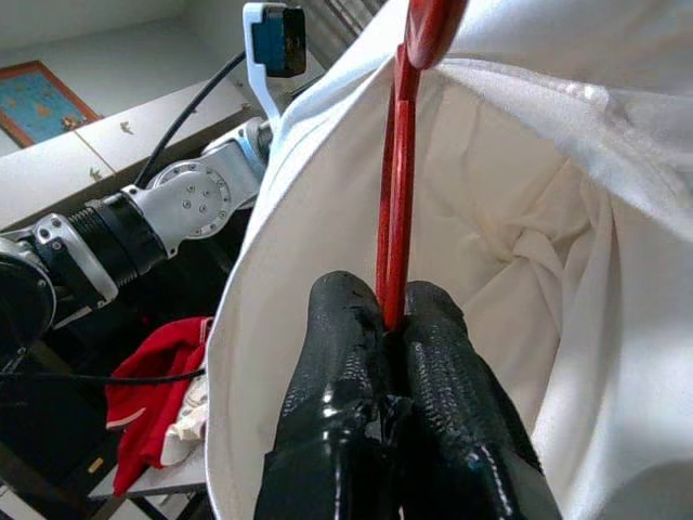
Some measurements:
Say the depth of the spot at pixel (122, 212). Maybe 30.9 cm.
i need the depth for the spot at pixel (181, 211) Maybe 33.3 cm.
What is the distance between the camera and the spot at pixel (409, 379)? Depth: 6.8 cm.
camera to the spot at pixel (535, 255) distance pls Estimated at 24.4 cm.
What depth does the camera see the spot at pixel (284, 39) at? Looks like 30.5 cm.
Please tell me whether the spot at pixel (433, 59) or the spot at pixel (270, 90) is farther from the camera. The spot at pixel (270, 90) lies farther out.
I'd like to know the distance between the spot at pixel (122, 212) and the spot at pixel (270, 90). Looks like 13.6 cm.
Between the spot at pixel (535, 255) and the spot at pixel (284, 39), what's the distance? About 22.0 cm apart.
